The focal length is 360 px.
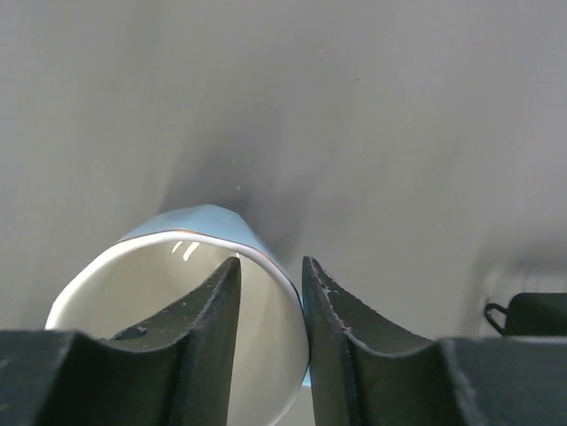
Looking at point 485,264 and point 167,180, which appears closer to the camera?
point 167,180

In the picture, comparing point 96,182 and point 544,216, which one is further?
point 544,216

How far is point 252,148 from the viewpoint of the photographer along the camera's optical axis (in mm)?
212

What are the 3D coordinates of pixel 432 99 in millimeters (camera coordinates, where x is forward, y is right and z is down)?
(224, 93, -71)

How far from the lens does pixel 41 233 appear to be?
202mm

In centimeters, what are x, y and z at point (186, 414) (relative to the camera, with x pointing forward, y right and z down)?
(6.3, -1.7, 3.6)

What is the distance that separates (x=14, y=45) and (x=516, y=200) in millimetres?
316

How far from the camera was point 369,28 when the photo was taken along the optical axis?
0.212 metres

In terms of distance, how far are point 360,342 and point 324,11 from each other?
198 mm

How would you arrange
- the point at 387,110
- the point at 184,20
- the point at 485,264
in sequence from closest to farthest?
the point at 184,20
the point at 387,110
the point at 485,264

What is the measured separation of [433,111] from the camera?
0.225 metres

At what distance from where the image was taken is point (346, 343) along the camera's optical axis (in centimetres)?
6.8

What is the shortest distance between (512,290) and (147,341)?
26.7 cm

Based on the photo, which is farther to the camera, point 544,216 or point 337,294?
point 544,216

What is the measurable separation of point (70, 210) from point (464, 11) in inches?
10.36

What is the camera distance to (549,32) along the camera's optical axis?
0.753 feet

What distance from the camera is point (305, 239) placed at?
0.740 feet

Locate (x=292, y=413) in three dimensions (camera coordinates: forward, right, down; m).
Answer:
(0.244, 0.006, 0.138)

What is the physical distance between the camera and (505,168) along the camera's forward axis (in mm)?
239

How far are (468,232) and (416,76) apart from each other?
10.8cm

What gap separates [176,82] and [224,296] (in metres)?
0.144

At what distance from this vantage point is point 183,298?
3.88 inches

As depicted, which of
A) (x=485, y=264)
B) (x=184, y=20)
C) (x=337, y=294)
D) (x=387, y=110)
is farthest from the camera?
(x=485, y=264)
